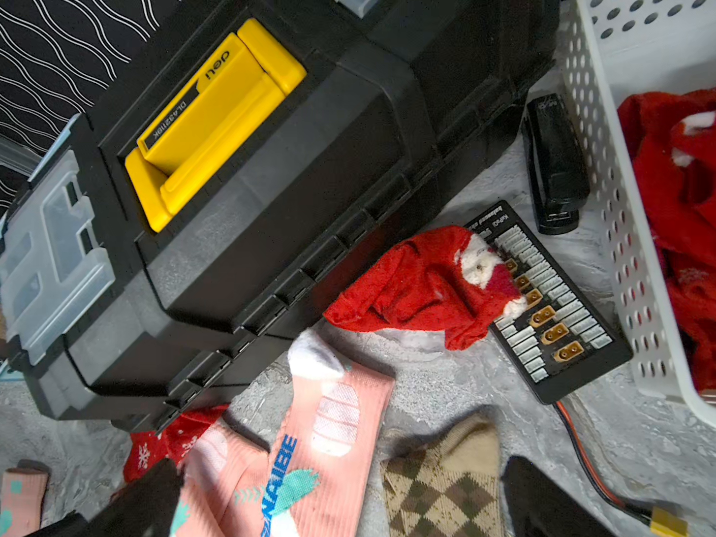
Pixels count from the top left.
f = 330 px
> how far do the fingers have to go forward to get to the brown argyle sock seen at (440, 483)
10.4 centimeters
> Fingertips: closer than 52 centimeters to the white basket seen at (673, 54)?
yes
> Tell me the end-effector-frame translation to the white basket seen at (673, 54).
26.4 centimeters right, 12.8 centimeters up, 26.0 centimeters forward
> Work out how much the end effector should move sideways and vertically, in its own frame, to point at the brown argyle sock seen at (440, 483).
7.1 centimeters right, 15.0 centimeters down
